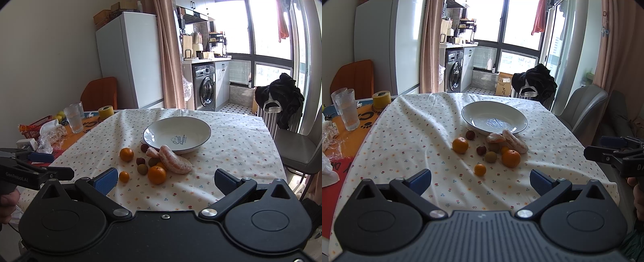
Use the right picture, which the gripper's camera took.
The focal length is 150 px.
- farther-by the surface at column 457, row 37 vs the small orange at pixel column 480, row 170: 1.50 metres
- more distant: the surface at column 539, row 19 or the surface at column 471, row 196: The surface at column 539, row 19
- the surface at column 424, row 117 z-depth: 0.45 metres
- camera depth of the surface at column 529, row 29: 2.19 metres
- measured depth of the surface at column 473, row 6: 2.14 metres
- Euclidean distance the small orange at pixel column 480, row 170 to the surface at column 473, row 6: 3.18 metres
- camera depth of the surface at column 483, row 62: 2.83 metres
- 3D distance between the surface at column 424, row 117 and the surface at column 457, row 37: 1.91 metres
